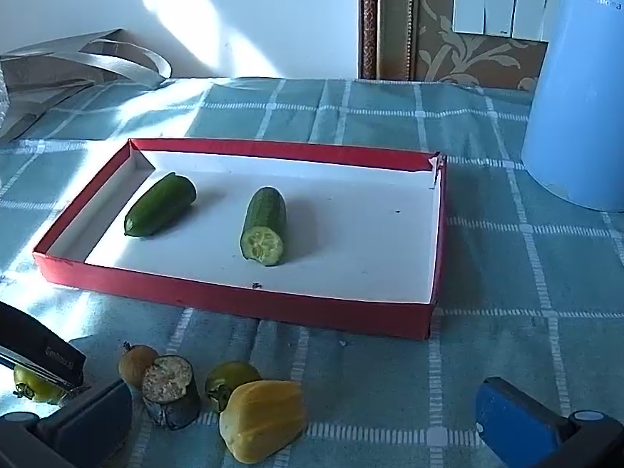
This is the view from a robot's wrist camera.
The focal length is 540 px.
First claim: the yellow ridged fruit located at (264, 415) is closer to the camera than the blue kettle. Second claim: the blue kettle is closer to the camera than the yellow ridged fruit located at (264, 415). Which should be rejected, the second claim or the first claim? The second claim.
With x increasing rightward, is the step dx from the blue kettle to the image centre positive? No.
Could the robot's hand more easily wrap fully around the yellow ridged fruit located at (264, 415) than around the blue kettle? Yes.
Centered and lined up on top of the yellow ridged fruit located at (264, 415), would the blue kettle extend past both ends of it? Yes.
To bring the camera into contact with one of the blue kettle or the yellow ridged fruit located at (264, 415), which needs less travel? The yellow ridged fruit.
After swapping the yellow ridged fruit located at (264, 415) with the blue kettle, is the yellow ridged fruit located at (264, 415) on the left or right side of the blue kettle, as seen by the camera? Right.
